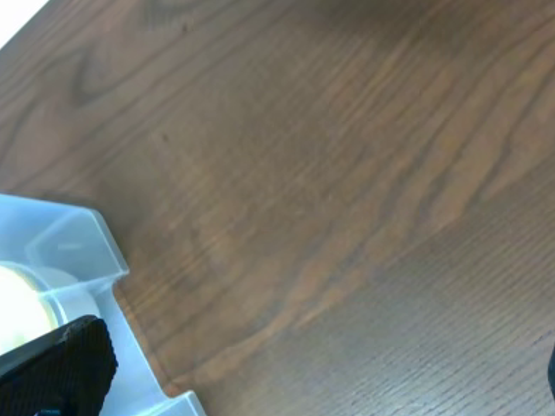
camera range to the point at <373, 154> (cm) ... 30.3
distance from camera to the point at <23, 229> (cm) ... 33.7
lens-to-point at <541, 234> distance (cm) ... 26.4
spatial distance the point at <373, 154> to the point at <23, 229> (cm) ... 24.8
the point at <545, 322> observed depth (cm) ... 26.2
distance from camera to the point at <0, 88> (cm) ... 42.7
